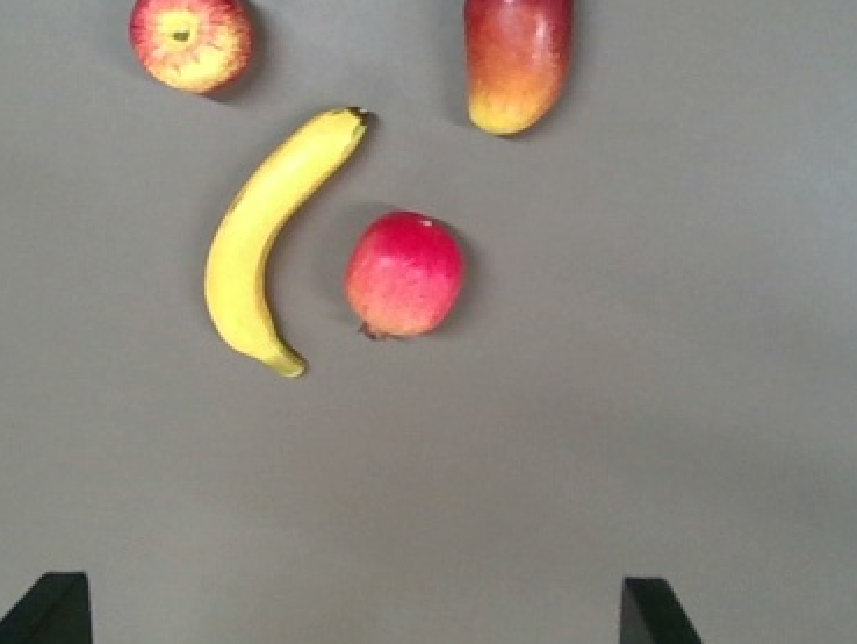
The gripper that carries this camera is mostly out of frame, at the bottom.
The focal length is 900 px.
Ignoring left-right and up-down, how far ahead of the fingers along the approach axis is the fruit group seen at (521, 1)? Write numbers in words.
Thirty-nine centimetres.
How far do I shift left or right to line up with the fruit group seen at (521, 1)? Write numbers in words.
Right by seven centimetres.
